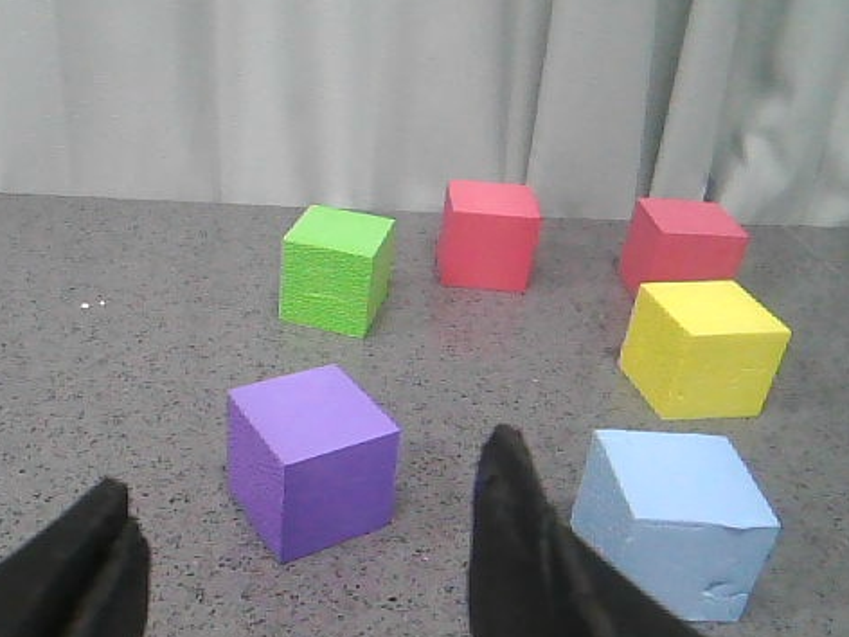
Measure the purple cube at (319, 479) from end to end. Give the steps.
Physical span ≈ 8.2 cm
Edges: (293, 374), (335, 544)
Span in pixels = √((335 − 293)² + (544 − 374)²) = 175 px
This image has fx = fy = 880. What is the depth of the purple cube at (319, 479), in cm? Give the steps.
Depth = focal length × physical span ÷ span in pixels = 880 × 8.2 ÷ 175 = 41.2 cm
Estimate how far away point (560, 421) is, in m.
0.51
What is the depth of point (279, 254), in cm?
67.3
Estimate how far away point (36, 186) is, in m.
0.73
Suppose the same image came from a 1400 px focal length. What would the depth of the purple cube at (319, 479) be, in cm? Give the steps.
Depth = focal length × physical span ÷ span in pixels = 1400 × 8.2 ÷ 175 = 65.6 cm
